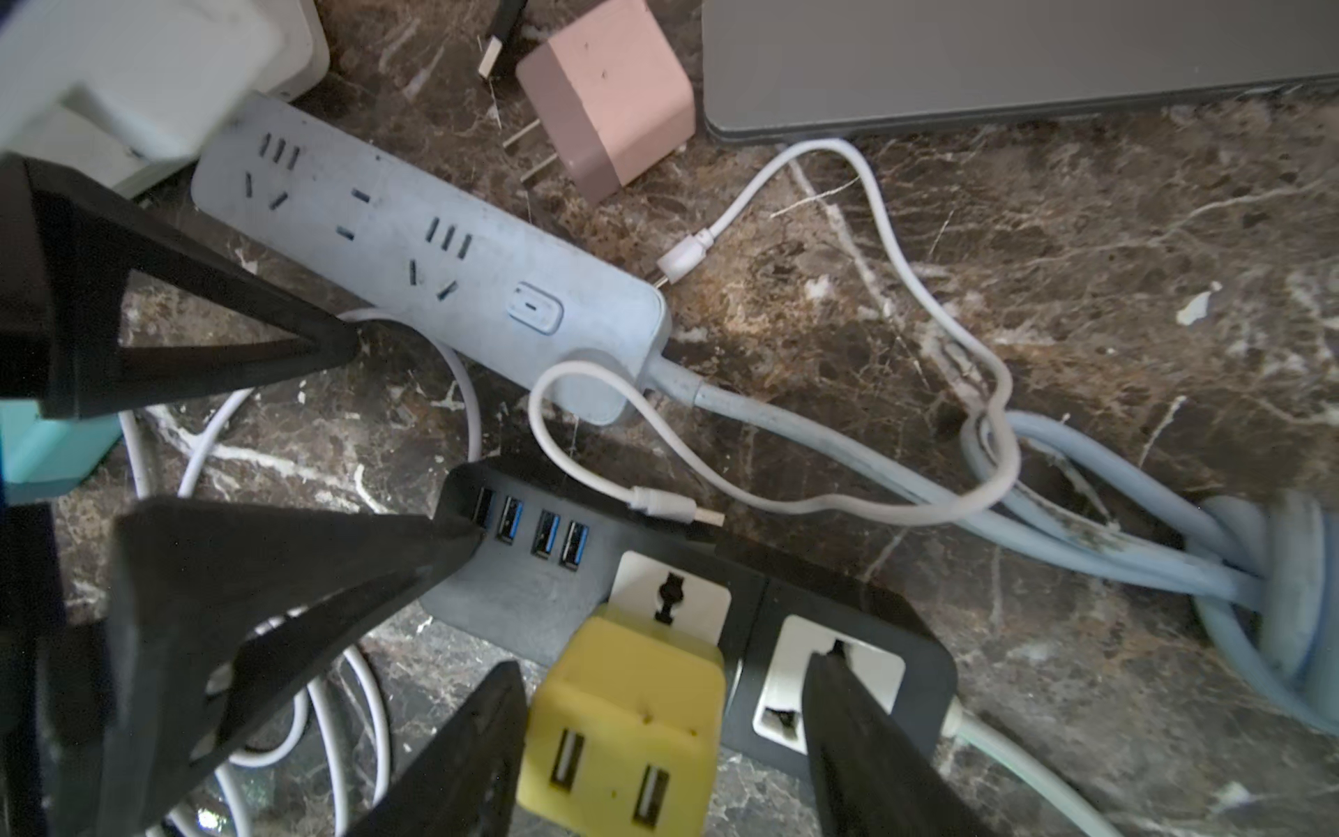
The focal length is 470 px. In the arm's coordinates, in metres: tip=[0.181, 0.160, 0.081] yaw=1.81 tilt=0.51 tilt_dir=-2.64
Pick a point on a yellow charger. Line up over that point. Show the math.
Yellow charger: at (622, 725)
Spot straight below the gripper: (690, 608)
Offset right in the picture ≈ -0.009 m
Offset up in the picture ≈ -0.007 m
Picture right, in the arm's axes = (cos(yaw), sin(yaw)) = (cos(1.81), sin(1.81)) = (-0.237, 0.972)
Picture up, in the arm's axes = (-sin(yaw), cos(yaw)) = (-0.972, -0.237)
Move = offset right · picture right + offset up · picture up = -0.009 · (-0.237, 0.972) + (-0.007) · (-0.972, -0.237) = (0.009, -0.007) m
Target = tip + move = (0.181, 0.160) + (0.009, -0.007) = (0.190, 0.153) m
Distance to move = √(0.009² + (-0.007)²) = 0.011 m
Lined up before the move (within 0.02 m)? 0.011 < 0.02, so yes
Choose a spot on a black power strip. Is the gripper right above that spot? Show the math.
Black power strip: at (522, 593)
Spot straight below the gripper: (690, 608)
Offset right in the picture ≈ -0.051 m
Offset up in the picture ≈ 0.001 m
Picture right, in the arm's axes = (cos(yaw), sin(yaw)) = (cos(1.81), sin(1.81)) = (-0.237, 0.972)
Picture up, in the arm's axes = (-sin(yaw), cos(yaw)) = (-0.972, -0.237)
Move = offset right · picture right + offset up · picture up = -0.051 · (-0.237, 0.972) + 0.001 · (-0.972, -0.237) = (0.011, -0.050) m
Target = tip + move = (0.181, 0.160) + (0.011, -0.050) = (0.192, 0.110) m
Distance to move = √(0.011² + (-0.050)²) = 0.051 m
Lined up (within 0.02 m)? 0.051 ≥ 0.02, so no
